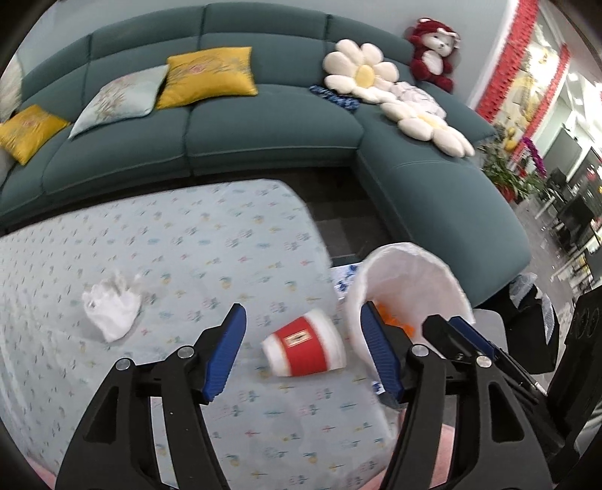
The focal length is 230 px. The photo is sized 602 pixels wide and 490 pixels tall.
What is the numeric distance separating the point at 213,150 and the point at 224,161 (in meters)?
0.067

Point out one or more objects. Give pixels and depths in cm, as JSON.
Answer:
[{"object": "table", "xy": [158, 241], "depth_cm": 34.2}]

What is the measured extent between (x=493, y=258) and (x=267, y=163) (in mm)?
880

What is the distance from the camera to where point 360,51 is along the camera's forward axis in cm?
100.0

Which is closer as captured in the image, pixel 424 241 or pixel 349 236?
pixel 424 241

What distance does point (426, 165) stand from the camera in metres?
0.724

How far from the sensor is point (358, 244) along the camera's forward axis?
1.006m

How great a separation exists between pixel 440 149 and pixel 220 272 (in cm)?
96.8

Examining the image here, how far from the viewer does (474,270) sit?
0.522 meters

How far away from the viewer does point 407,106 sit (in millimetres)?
929

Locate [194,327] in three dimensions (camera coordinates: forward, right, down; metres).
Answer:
(0.279, -0.148, 0.113)

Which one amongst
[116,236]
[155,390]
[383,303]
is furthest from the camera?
[383,303]

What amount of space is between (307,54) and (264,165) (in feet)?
2.598

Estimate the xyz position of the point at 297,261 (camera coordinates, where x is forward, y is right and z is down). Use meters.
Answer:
(0.372, -0.007, 0.026)

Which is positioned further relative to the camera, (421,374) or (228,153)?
(228,153)

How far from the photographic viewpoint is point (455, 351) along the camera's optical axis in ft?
0.341

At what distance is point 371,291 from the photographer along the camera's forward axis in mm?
484

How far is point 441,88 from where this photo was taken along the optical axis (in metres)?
1.205
